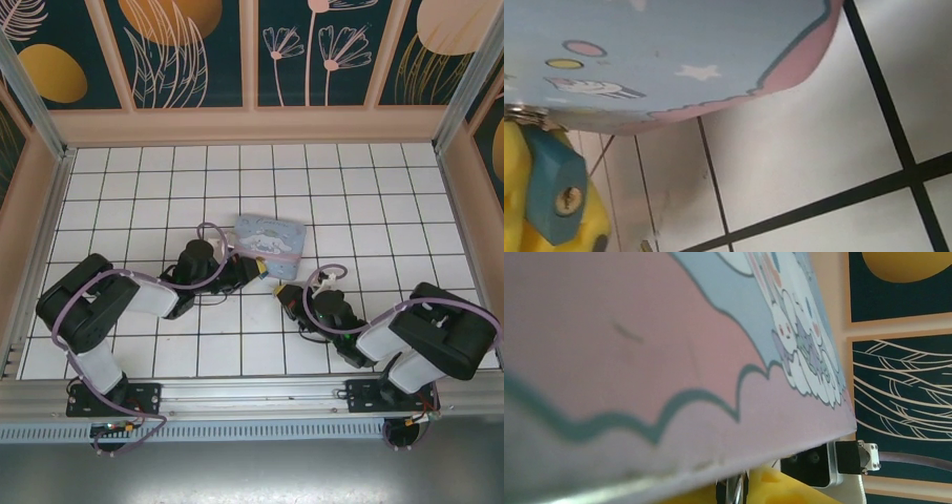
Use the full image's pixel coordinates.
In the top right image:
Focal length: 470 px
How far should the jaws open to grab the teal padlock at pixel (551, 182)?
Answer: 1.5 cm
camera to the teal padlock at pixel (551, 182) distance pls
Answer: 11.4 cm
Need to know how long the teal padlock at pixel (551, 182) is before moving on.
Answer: 2.9 cm
